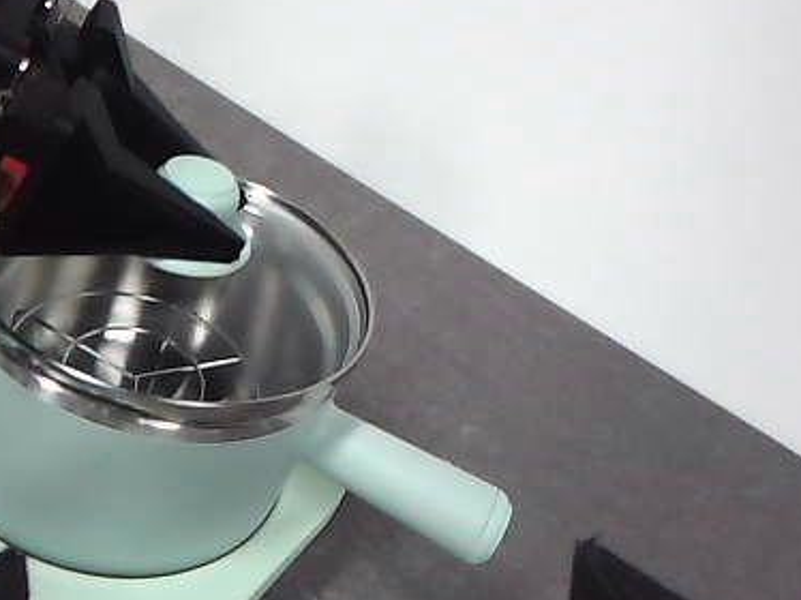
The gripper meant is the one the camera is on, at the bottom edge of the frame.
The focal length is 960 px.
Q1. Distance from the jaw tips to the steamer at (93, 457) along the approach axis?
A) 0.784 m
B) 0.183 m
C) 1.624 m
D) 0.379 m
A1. B

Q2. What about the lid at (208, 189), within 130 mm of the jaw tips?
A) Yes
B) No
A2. B

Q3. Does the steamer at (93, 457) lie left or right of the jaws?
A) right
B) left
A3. B

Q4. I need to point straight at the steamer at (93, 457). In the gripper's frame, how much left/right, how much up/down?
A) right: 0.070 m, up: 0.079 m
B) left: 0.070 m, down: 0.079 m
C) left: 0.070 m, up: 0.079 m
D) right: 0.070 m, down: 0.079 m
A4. B

